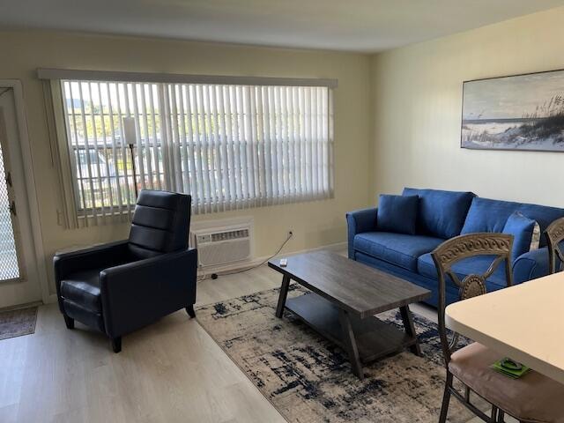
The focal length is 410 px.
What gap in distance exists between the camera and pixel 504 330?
1.18 metres

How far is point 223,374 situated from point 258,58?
3.23 meters

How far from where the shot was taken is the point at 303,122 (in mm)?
4746

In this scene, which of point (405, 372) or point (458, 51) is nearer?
point (405, 372)

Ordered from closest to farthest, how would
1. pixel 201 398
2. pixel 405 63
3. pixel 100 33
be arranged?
pixel 201 398, pixel 100 33, pixel 405 63

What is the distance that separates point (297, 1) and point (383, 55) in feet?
7.82

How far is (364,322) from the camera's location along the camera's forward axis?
2957 mm

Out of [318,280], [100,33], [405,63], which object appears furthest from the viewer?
[405,63]

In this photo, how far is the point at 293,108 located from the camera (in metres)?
4.66

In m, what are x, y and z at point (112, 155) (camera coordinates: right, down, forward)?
(-1.58, -0.52, 3.83)

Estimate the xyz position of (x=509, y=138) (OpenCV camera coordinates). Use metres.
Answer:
(2.01, -0.64, 3.62)

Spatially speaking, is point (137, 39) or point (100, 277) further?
point (137, 39)

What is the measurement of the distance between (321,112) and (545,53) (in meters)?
2.27

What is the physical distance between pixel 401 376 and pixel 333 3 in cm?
252

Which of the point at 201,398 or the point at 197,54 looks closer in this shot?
the point at 201,398

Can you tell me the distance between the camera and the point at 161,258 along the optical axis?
3033 millimetres

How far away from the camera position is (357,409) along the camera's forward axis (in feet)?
7.26

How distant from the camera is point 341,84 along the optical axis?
194 inches

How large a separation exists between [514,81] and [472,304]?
293cm

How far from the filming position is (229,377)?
2545 mm

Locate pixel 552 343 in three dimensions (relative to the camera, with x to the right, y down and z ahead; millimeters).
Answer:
(724, 353, 1101)

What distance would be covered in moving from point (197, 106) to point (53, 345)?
249 centimetres

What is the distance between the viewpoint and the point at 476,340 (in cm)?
120
